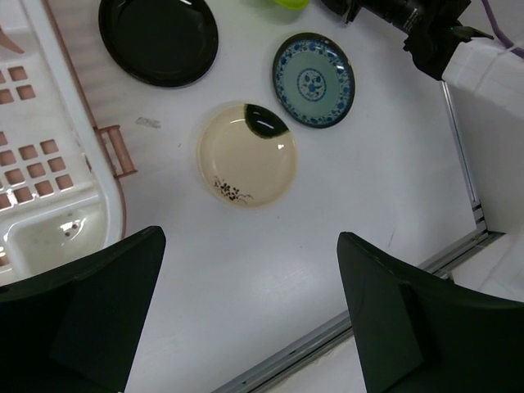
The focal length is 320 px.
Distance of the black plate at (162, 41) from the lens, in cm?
about 42.7 centimetres
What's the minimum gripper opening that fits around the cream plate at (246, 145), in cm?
about 14.8 centimetres
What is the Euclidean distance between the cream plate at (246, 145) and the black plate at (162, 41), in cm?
about 17.9 centimetres
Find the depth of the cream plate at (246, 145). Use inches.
about 18.7 inches
